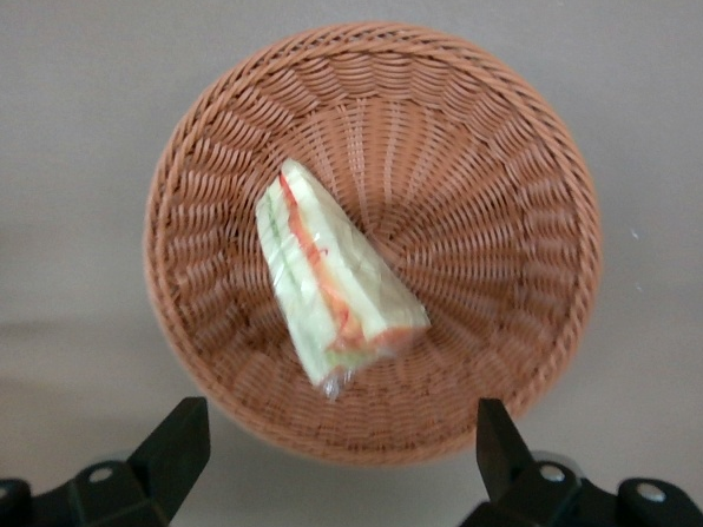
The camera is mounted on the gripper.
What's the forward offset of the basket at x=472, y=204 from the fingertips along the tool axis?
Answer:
17.1 centimetres along the approach axis.
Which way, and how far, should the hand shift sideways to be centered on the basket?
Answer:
Estimate: 7.8 centimetres to the right.
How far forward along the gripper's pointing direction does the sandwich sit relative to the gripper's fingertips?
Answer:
About 8.5 centimetres, forward only.
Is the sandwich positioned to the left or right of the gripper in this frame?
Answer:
Left, that's it.
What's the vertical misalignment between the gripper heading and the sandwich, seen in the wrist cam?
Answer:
Should be 2.6 centimetres up.
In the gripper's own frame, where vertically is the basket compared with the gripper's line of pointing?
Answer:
You need 6.3 centimetres up.
